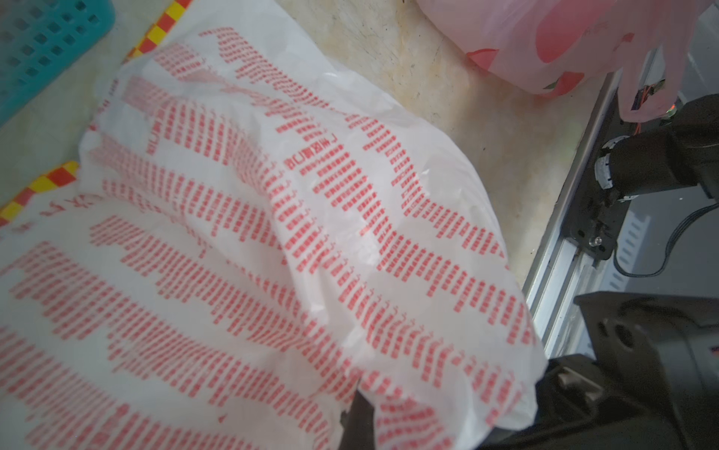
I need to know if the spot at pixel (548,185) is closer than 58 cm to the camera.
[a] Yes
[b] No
a
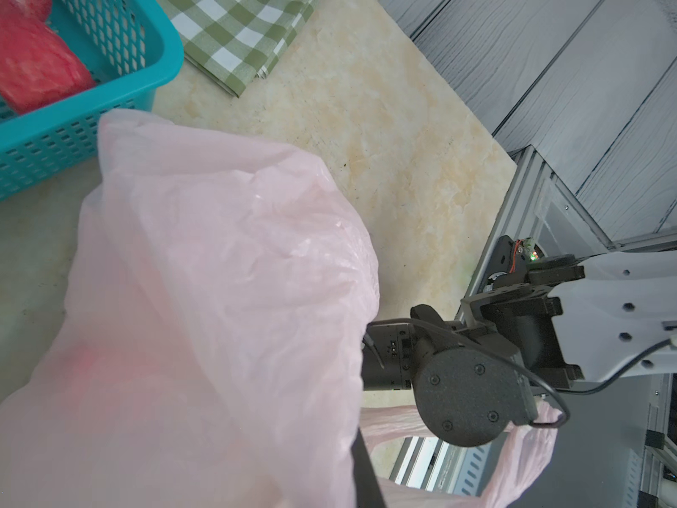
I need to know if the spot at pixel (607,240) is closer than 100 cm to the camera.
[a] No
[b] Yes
b
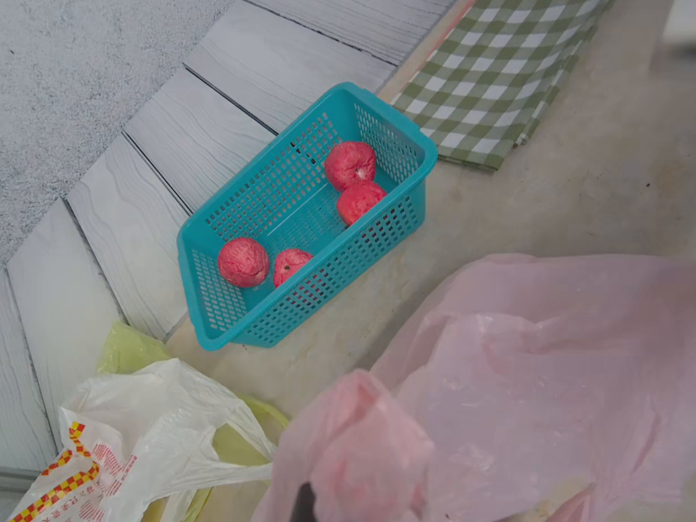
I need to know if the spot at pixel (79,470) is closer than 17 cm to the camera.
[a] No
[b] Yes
a
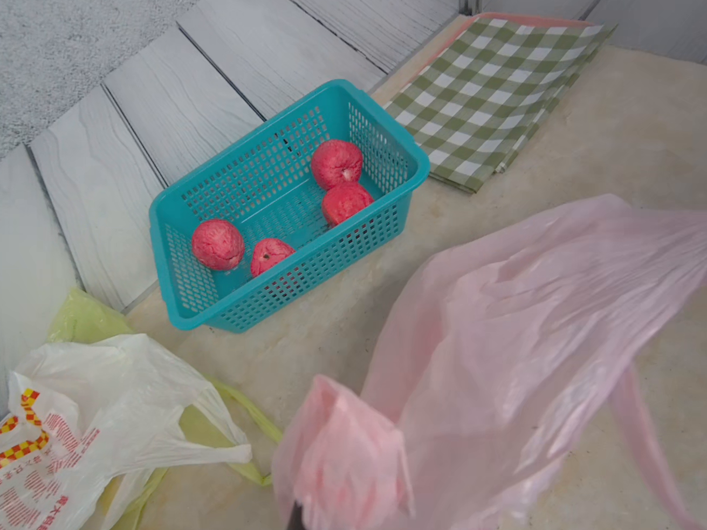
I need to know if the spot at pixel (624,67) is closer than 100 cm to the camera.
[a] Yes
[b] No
a
